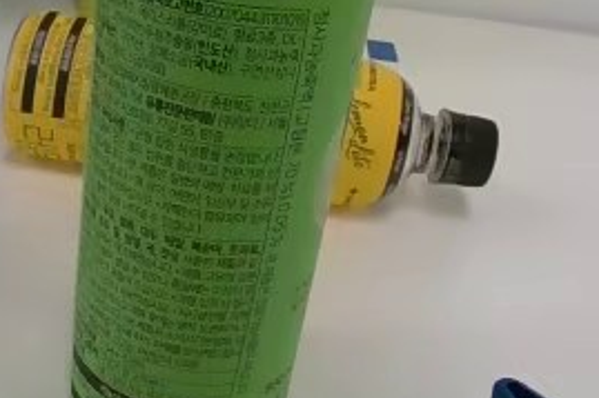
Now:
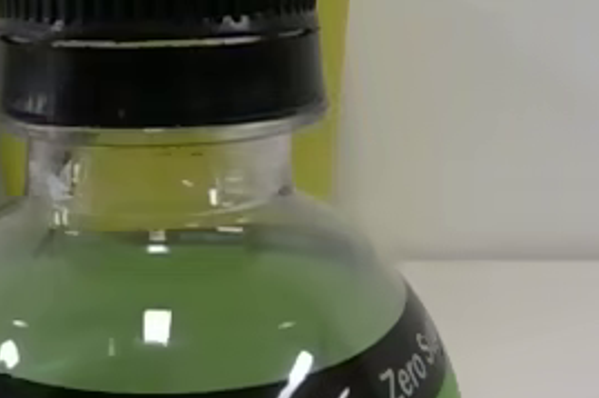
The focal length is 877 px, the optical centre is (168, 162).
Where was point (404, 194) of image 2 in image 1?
out of view
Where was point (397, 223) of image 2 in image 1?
out of view
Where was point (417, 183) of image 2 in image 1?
out of view
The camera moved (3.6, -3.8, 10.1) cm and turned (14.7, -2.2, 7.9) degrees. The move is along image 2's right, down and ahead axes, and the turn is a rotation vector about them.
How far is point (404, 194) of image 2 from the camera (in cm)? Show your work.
In image 1: out of view, so can't triangulate
Depth by eye ≈ 56.3 cm
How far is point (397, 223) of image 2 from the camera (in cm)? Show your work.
In image 1: out of view, so can't triangulate
Depth by eye ≈ 56.9 cm
